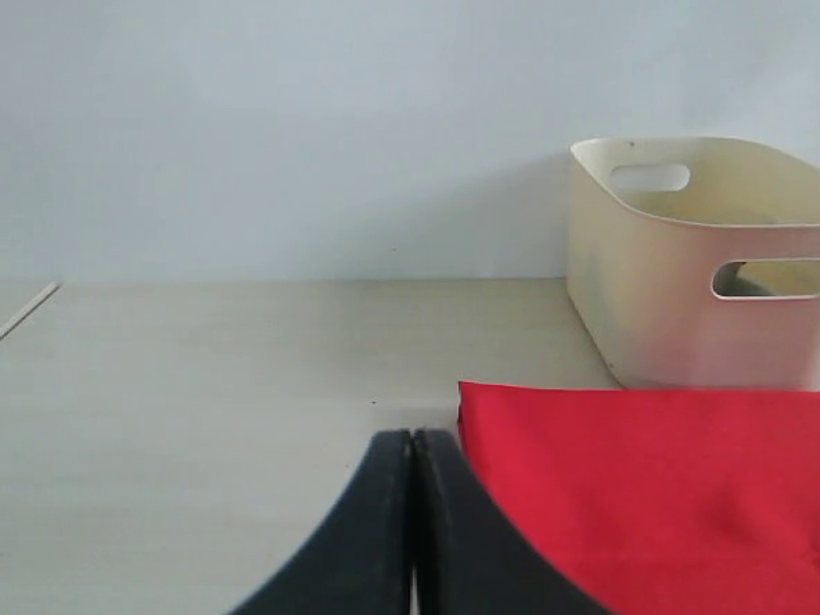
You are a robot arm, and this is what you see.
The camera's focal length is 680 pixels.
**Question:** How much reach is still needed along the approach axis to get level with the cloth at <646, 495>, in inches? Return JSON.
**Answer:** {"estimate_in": 9}

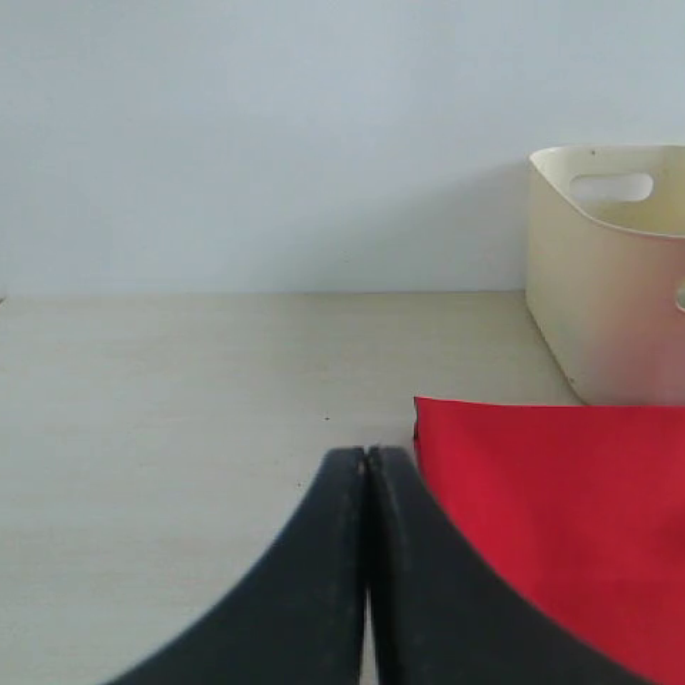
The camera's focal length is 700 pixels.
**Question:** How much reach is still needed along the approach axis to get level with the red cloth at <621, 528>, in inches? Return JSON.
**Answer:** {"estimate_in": 9}

